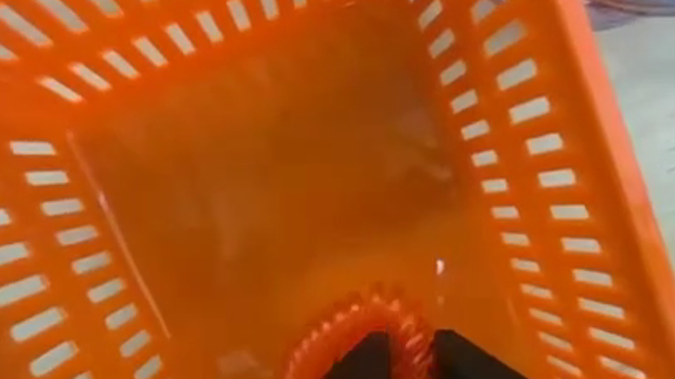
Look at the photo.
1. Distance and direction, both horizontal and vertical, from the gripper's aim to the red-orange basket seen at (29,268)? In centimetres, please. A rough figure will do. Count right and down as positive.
[-7, -2]
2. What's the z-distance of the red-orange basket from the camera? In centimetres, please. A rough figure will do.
10
